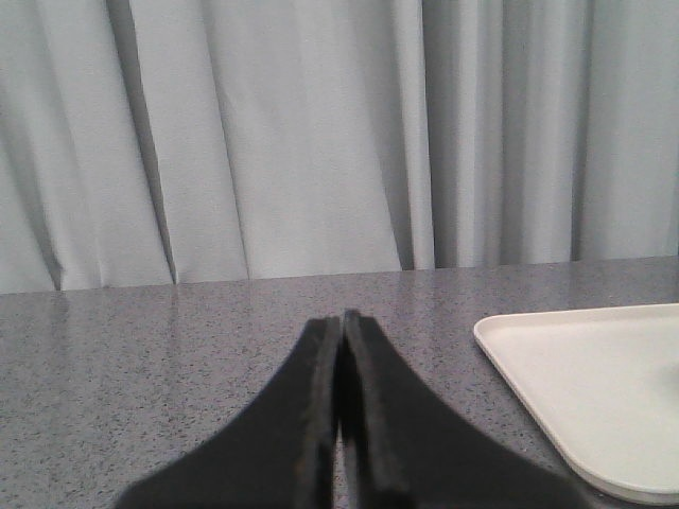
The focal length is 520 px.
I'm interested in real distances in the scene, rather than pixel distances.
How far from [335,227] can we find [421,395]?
0.561m

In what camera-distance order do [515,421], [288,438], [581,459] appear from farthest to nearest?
[515,421] → [581,459] → [288,438]

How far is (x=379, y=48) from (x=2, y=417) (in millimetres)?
512

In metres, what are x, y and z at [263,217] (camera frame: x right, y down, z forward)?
(-0.095, -0.016, 0.641)

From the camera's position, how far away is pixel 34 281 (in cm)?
64.0

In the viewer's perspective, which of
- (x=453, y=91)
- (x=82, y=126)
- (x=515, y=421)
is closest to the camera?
(x=515, y=421)

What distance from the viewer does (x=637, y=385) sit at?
348 millimetres

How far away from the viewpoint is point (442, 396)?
1.192 feet

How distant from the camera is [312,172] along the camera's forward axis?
62.8 cm

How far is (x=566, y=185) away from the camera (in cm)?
65.1

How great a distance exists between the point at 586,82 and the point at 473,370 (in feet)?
1.442

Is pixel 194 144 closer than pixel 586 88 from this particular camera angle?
Yes

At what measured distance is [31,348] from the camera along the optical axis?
47.2 centimetres

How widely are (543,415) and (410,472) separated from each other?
0.979ft

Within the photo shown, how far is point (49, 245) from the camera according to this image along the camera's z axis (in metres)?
0.642

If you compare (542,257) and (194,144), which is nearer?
(194,144)

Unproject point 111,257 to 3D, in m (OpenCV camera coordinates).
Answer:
(-0.277, 0.032, 0.635)

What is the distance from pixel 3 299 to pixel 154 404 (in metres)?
0.372

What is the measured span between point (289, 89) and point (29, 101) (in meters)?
0.297

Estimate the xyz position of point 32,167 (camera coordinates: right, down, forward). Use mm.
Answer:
(-363, -75, 619)

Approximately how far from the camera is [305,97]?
609 mm

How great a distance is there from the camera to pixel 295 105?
613 millimetres

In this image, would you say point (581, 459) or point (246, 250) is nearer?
point (581, 459)
